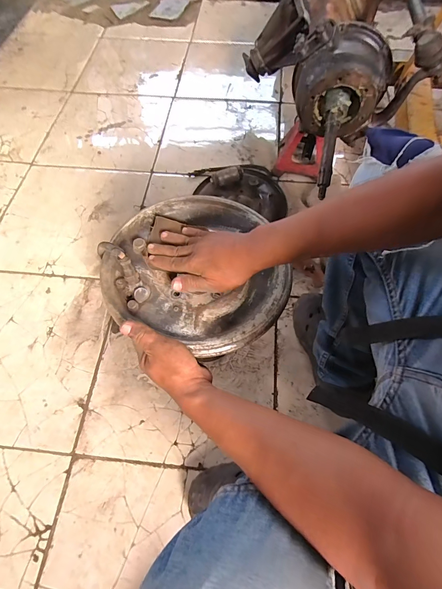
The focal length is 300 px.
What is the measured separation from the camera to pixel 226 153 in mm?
1009

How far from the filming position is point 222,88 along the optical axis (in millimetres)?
1203

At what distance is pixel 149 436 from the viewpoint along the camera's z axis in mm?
628

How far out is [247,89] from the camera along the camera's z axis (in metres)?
1.195

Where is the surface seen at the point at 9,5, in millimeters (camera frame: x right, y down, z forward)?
(-975, -1333, 1387)

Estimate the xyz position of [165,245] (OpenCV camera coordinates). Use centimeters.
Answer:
(-8.2, -7.3, 44.4)

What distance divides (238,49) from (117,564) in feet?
5.775

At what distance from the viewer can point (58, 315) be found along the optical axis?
74.3 centimetres

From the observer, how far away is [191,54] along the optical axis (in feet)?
4.176

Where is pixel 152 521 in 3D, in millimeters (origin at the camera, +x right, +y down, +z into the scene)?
(-129, 427, 565)

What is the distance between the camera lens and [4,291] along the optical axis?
769 mm

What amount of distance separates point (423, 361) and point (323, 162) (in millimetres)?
474

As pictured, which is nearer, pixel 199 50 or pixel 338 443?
pixel 338 443

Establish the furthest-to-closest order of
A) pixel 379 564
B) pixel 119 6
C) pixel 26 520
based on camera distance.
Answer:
1. pixel 119 6
2. pixel 26 520
3. pixel 379 564

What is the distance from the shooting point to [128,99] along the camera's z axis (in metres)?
1.129

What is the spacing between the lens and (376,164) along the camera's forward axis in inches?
16.56

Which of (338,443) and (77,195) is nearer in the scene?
(338,443)

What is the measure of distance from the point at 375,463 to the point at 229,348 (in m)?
0.191

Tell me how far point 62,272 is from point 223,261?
0.592 m

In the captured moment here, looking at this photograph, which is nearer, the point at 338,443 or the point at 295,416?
the point at 338,443

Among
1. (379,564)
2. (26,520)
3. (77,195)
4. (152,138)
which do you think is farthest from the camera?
(152,138)

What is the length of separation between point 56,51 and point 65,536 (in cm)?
165.3

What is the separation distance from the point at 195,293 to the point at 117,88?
114.4 centimetres
